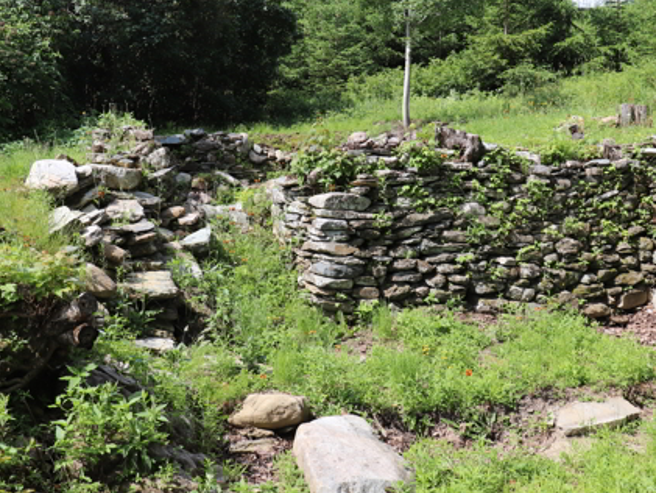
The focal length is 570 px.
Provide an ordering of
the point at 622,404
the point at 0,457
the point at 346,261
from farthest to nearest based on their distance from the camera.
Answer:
1. the point at 346,261
2. the point at 622,404
3. the point at 0,457

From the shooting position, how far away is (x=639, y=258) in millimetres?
7304

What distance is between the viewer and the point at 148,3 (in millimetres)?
13901

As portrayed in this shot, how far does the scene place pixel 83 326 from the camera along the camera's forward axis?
369 cm

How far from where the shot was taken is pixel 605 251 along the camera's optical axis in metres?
7.20

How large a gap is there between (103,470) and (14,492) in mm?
466

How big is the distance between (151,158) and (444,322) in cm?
448

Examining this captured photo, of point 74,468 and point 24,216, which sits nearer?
point 74,468

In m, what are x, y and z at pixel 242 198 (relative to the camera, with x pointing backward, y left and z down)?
(-8.32, 1.25, -0.70)

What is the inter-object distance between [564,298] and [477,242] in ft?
4.38

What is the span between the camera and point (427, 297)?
660 centimetres

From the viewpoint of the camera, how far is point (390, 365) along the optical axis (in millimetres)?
5065

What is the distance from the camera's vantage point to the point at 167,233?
6.85 m

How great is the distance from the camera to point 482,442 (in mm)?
4398

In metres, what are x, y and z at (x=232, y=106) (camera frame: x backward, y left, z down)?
(-15.58, 2.62, -3.86)

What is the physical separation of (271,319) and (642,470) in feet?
11.6

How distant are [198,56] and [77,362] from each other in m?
12.6

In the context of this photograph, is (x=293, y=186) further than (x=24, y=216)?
Yes

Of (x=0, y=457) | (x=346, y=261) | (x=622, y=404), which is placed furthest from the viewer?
(x=346, y=261)

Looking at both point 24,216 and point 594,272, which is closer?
point 24,216

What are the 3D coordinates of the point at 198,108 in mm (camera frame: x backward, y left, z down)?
(-15413, 3521, -3768)

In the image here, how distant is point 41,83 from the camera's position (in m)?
10.1

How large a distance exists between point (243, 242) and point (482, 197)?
2974mm
